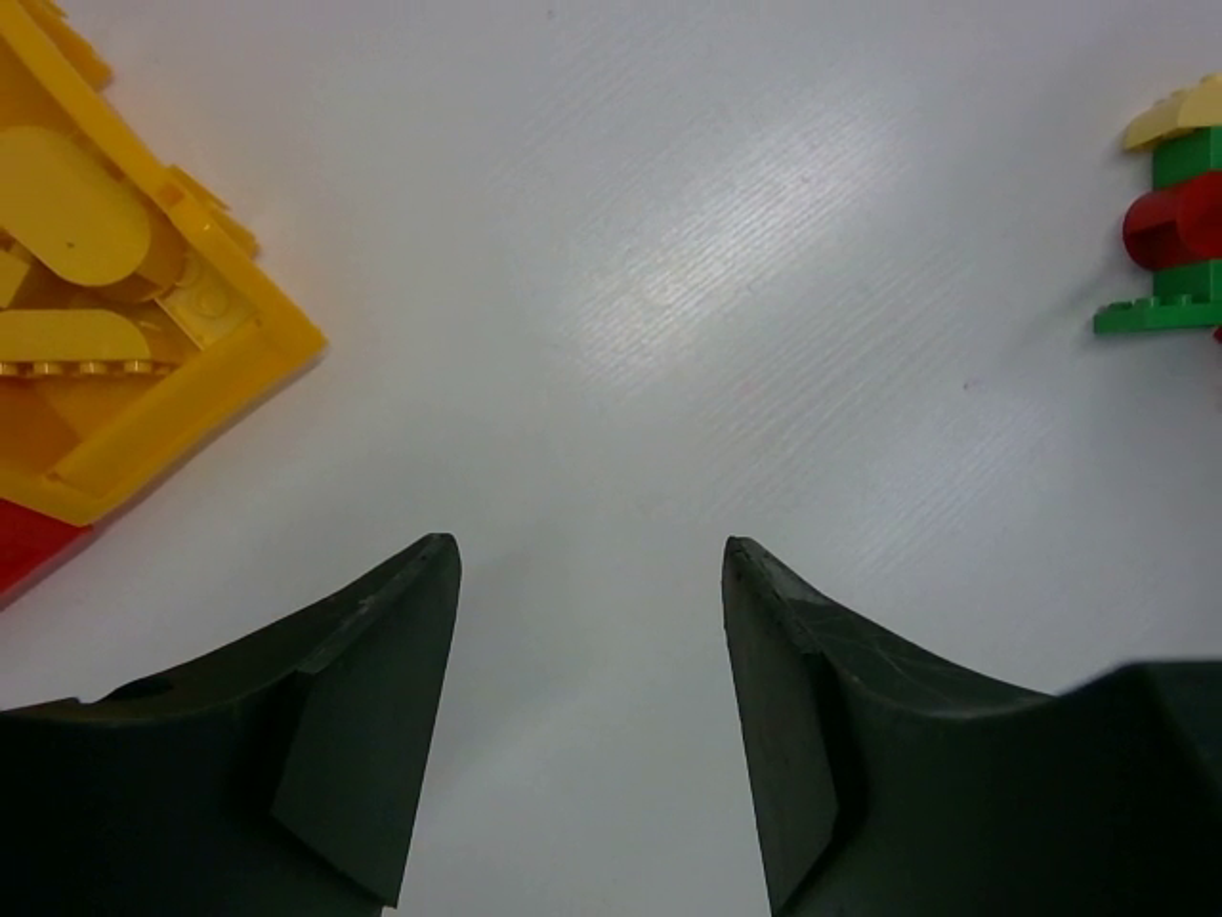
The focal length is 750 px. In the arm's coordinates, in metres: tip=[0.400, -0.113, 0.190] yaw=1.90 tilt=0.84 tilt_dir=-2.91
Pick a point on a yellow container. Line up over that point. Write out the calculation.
Yellow container: at (146, 329)
Going straight down, the gripper lands at: (561, 484)
Error right in the image ≈ -0.161 m
Error up in the image ≈ 0.064 m
Image right, in the arm's axes = (cos(yaw), sin(yaw)) = (cos(1.90), sin(1.90)) = (-0.323, 0.946)
Image up, in the arm's axes = (-sin(yaw), cos(yaw)) = (-0.946, -0.323)
Move = error right · image right + error up · image up = -0.161 · (-0.323, 0.946) + 0.064 · (-0.946, -0.323) = (-0.009, -0.173) m
New position = tip + move = (0.400, -0.113) + (-0.009, -0.173) = (0.391, -0.286) m
Length of the move = √((-0.009)² + (-0.173)²) = 0.173 m
Lined up before moving (within 0.02 m)? 0.173 ≥ 0.02, so no
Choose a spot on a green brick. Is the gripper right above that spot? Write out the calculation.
Green brick: at (1186, 157)
Going straight down, the gripper lands at: (561, 484)
Error right in the image ≈ 0.281 m
Error up in the image ≈ 0.145 m
Image right, in the arm's axes = (cos(yaw), sin(yaw)) = (cos(1.90), sin(1.90)) = (-0.323, 0.946)
Image up, in the arm's axes = (-sin(yaw), cos(yaw)) = (-0.946, -0.323)
Move = error right · image right + error up · image up = 0.281 · (-0.323, 0.946) + 0.145 · (-0.946, -0.323) = (-0.228, 0.219) m
New position = tip + move = (0.400, -0.113) + (-0.228, 0.219) = (0.172, 0.106) m
Length of the move = √((-0.228)² + 0.219²) = 0.316 m
Lined up (within 0.02 m)? 0.316 ≥ 0.02, so no
